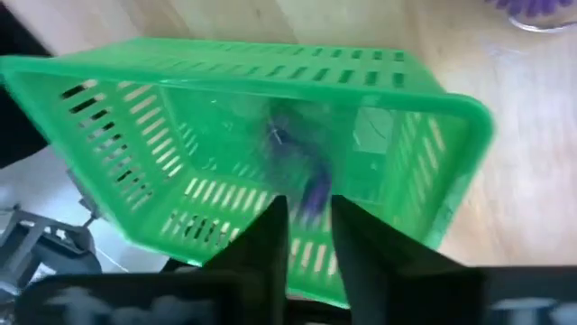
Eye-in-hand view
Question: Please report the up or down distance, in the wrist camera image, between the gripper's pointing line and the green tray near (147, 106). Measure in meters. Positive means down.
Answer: -0.031

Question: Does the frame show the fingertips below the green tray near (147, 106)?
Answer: yes

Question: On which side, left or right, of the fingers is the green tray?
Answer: left

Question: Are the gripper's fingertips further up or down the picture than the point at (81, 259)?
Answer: up

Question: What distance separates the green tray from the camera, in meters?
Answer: 0.146

